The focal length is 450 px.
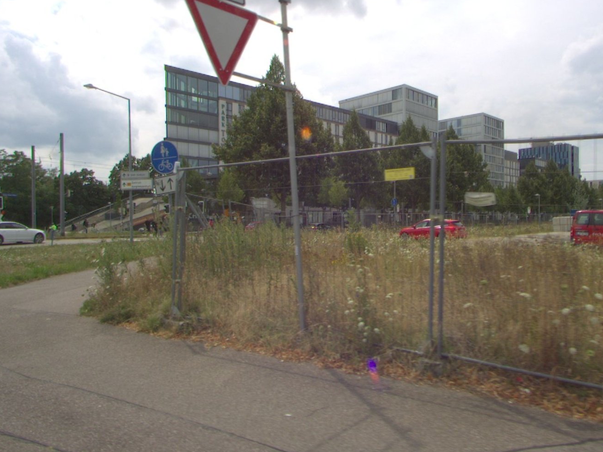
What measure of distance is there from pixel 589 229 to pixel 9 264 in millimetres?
21750

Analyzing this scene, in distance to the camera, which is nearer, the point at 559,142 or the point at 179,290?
the point at 559,142

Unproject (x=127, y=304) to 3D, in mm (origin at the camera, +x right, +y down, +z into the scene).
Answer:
(-2437, 1064, 6567)

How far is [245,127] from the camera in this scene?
1469 inches

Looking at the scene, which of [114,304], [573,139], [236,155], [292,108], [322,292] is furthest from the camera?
[236,155]

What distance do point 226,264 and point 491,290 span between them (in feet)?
14.2

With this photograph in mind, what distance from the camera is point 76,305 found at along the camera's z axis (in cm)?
812

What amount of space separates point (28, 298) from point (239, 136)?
1124 inches

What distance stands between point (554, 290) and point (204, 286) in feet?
14.6

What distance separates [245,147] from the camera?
3506cm

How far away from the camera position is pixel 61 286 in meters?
10.8

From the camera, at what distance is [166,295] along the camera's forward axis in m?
6.84

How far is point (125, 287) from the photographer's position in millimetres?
7056

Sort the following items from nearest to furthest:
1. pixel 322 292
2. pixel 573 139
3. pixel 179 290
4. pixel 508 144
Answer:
pixel 573 139, pixel 508 144, pixel 322 292, pixel 179 290

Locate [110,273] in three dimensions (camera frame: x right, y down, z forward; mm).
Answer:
(-2710, 645, 6677)

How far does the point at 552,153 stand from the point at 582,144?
0.21 m

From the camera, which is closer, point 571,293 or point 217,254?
point 571,293

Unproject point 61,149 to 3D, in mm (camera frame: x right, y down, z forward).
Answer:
(-20525, -6308, 40363)

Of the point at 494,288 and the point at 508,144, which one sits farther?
the point at 494,288

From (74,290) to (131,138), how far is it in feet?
79.1

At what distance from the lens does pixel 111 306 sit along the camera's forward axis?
672 cm

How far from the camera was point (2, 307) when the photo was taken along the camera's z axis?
8293 mm

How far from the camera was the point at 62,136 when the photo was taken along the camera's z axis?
40.4 meters
